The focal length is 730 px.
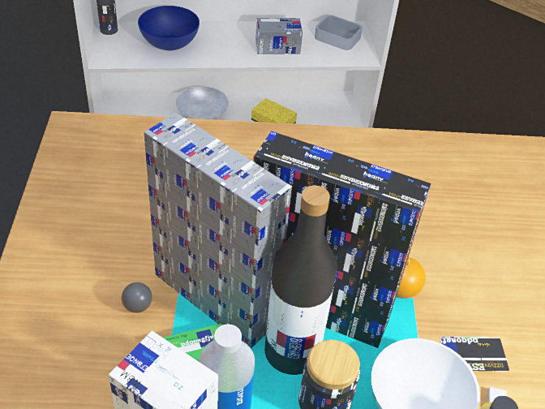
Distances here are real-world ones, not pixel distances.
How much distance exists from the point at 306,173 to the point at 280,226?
2.74 inches

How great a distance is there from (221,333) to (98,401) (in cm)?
22.8

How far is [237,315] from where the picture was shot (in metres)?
0.965

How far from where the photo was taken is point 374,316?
3.168 ft

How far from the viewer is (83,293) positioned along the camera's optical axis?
3.417ft

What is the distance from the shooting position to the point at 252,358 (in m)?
0.844

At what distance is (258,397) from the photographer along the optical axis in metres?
0.944

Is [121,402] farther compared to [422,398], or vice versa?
[422,398]

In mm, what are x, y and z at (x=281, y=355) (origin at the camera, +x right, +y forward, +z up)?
(12, 944, -195)

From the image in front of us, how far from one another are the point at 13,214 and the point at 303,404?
1542 millimetres

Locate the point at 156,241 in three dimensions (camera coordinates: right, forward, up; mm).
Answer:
(-160, 1009, -51)

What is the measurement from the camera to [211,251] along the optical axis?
919 mm

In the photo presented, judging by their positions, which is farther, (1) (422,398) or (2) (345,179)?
(1) (422,398)

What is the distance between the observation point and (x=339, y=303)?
97.8cm

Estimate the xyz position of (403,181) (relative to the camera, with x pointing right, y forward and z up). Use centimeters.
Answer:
(15.1, 84.6, 2.7)

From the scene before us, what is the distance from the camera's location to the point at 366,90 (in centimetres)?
213.0

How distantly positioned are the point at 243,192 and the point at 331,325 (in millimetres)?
296

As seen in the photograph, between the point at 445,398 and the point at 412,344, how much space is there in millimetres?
81

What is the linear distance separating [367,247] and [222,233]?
0.176 metres

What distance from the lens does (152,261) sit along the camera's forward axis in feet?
3.576
